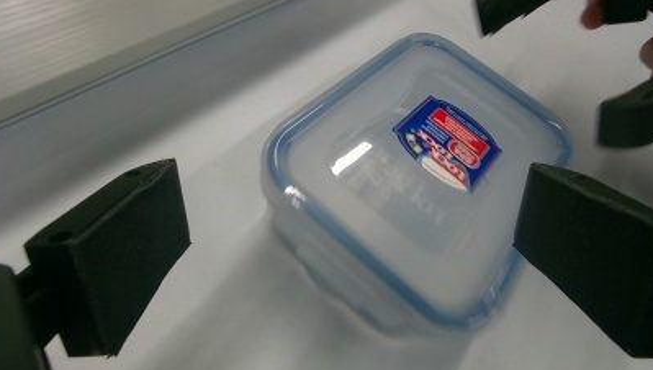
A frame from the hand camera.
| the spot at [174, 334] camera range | 12.8 cm. |
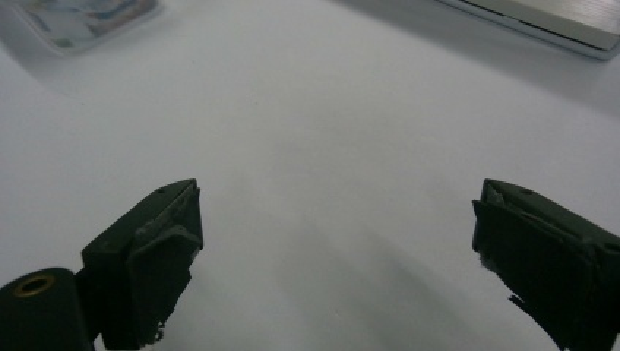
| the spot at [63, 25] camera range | 22.5 cm. |
